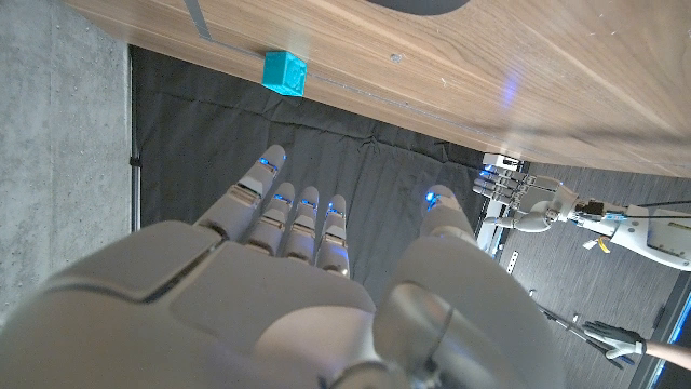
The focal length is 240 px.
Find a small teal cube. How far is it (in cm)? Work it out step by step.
Pixel: (284, 66)
Endpoints: (263, 70), (305, 76)
Apparent size = √((305 − 263)² + (76 − 70)²) = 42 px
Real size ≈ 7.3 cm
Depth = focal length × real size ÷ apparent size = 240 × 7.3 ÷ 42 = 41.7 cm
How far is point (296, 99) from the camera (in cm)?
82.3
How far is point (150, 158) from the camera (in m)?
0.759
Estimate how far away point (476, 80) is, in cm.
35.5
